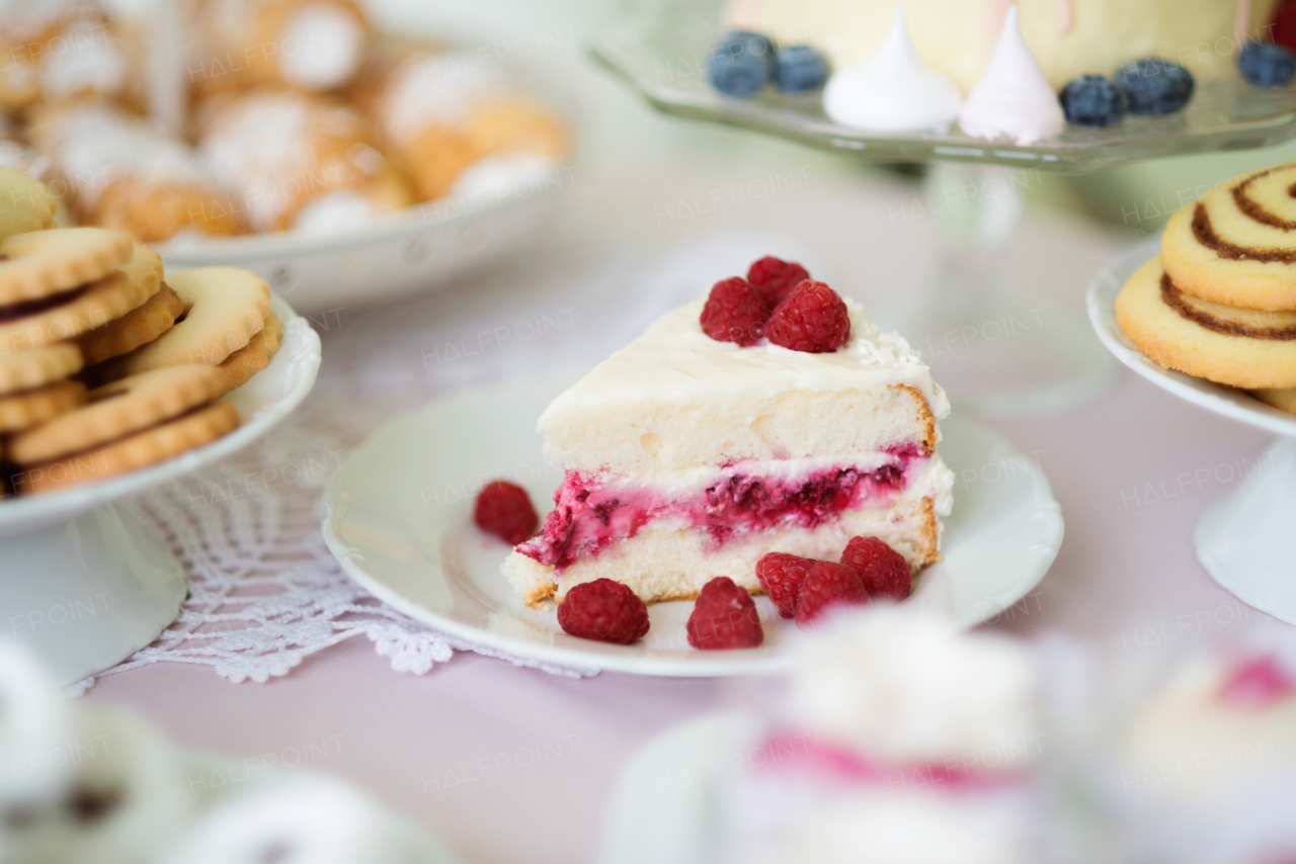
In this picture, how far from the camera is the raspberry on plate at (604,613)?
The raspberry on plate at (604,613) sits about 37.3 cm away.

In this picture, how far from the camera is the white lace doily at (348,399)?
The white lace doily at (348,399) sits about 49.5 cm away.

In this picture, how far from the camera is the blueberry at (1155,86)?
The blueberry at (1155,86) sits about 42.2 cm away.

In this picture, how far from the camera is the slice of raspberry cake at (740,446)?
The slice of raspberry cake at (740,446) sits about 40.8 cm away.

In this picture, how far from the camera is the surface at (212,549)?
The surface at (212,549) sits about 41.4 cm away.

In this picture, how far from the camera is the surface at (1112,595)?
The surface at (1112,595) sits about 40.2 cm away.

